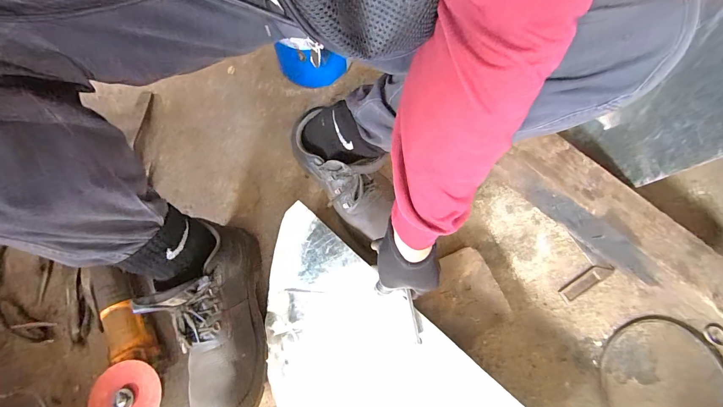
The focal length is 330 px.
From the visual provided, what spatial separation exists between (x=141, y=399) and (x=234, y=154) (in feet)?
1.391

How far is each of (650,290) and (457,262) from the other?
0.344 m

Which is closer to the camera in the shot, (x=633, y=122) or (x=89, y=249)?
(x=89, y=249)

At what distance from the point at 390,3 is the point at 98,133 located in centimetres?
29.8

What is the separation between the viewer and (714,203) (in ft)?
2.164

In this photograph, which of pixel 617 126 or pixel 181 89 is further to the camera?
pixel 181 89

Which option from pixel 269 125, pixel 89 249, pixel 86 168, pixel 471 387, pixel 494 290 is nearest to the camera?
pixel 86 168

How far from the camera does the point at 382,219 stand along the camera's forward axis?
1.856 ft

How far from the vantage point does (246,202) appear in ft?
2.092

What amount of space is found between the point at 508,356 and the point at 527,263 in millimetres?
166

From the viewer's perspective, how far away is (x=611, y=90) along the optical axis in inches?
11.84

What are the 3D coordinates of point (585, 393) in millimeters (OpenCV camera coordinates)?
(370, 312, 549)

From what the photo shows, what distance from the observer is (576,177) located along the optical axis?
1.804 feet

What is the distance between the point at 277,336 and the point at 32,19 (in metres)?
0.462

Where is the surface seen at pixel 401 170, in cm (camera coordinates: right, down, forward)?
(4.3, -3.5, 35.4)

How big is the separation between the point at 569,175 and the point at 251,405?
593 millimetres

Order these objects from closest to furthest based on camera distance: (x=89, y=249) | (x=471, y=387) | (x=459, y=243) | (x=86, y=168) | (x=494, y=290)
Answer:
(x=86, y=168)
(x=89, y=249)
(x=471, y=387)
(x=494, y=290)
(x=459, y=243)

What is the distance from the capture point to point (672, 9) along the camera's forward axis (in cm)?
26.2

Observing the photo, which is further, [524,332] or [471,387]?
[524,332]

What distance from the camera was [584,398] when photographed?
1.797 ft

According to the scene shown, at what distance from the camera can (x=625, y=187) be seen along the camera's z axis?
21.73 inches

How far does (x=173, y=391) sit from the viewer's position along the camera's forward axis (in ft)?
1.786

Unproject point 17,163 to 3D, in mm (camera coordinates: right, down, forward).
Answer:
(-287, -33, 277)
